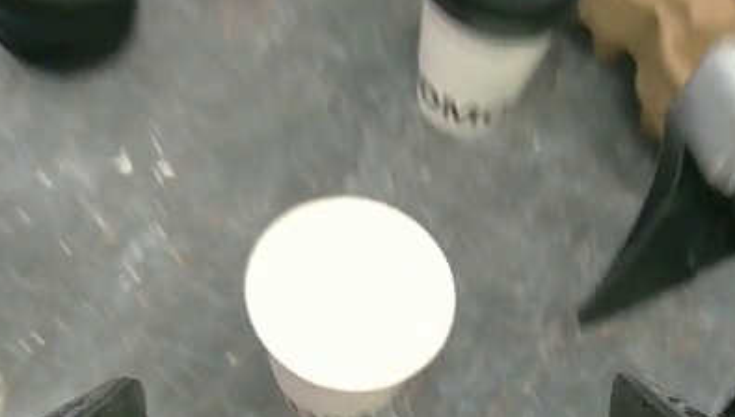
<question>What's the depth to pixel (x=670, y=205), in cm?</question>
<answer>approximately 33.2 cm</answer>
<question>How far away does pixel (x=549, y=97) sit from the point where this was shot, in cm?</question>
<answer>approximately 55.6 cm</answer>
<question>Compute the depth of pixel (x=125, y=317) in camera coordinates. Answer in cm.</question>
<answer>approximately 44.1 cm</answer>
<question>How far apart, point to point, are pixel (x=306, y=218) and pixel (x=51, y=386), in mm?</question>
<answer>approximately 173 mm</answer>
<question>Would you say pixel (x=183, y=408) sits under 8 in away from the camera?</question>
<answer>no</answer>
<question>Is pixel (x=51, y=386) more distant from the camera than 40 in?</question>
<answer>no</answer>
